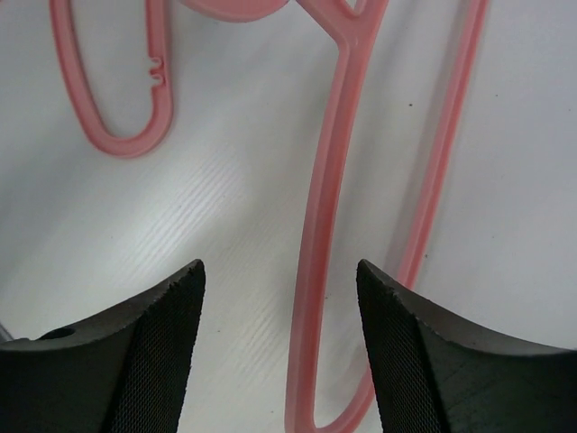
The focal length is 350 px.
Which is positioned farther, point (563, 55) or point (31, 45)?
point (31, 45)

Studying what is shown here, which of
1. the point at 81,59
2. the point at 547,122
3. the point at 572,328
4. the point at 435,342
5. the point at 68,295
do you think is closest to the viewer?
the point at 435,342

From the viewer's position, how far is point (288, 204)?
260 millimetres

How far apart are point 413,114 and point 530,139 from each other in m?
0.081

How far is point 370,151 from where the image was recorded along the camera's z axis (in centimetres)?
25.7

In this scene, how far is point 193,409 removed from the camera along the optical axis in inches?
9.75

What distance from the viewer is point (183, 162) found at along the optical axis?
277 millimetres

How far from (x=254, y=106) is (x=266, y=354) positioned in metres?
0.185

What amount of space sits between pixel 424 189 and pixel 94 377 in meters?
0.231

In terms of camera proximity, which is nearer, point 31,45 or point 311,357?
point 311,357

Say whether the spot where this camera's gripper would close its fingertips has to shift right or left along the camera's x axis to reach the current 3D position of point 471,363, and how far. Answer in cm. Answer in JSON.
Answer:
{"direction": "right", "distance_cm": 3.4}

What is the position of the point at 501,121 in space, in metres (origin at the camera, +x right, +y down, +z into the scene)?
(0.150, -0.069, 0.247)

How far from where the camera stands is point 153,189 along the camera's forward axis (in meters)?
0.278

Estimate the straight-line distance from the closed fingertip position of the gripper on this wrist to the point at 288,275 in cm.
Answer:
10.5

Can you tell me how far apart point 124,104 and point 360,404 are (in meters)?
0.293

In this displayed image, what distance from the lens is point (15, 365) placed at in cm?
4.5

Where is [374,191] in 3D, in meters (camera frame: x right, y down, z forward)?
(0.061, -0.020, 0.252)

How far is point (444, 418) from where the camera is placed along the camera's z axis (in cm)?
6.9

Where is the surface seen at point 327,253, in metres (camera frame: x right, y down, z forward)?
(0.028, 0.024, 0.249)

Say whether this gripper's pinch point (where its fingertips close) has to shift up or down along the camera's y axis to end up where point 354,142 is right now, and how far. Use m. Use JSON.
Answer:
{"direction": "up", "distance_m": 0.077}

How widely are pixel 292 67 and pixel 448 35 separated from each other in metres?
0.119

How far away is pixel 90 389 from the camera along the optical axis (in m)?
0.062

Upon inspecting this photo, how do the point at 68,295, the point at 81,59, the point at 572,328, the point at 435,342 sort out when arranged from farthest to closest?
the point at 81,59, the point at 68,295, the point at 572,328, the point at 435,342

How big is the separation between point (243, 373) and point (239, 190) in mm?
131

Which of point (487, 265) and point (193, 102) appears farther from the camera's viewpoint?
point (193, 102)

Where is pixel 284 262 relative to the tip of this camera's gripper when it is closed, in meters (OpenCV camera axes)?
(0.001, 0.010, 0.105)

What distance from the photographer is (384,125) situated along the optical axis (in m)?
0.258
